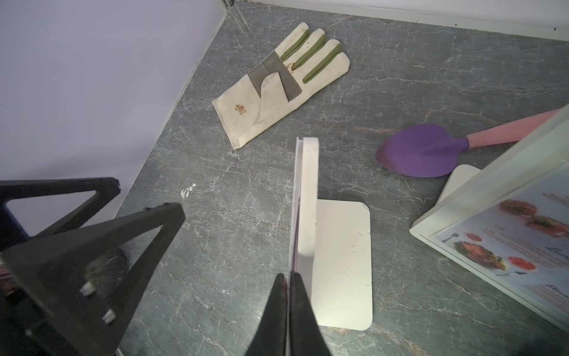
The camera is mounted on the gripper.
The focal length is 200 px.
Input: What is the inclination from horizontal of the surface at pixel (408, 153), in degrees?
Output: 8
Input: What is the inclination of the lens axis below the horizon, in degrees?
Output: 66
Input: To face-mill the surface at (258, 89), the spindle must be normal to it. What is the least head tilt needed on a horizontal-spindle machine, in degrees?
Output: 83
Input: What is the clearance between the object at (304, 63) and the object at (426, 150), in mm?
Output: 133
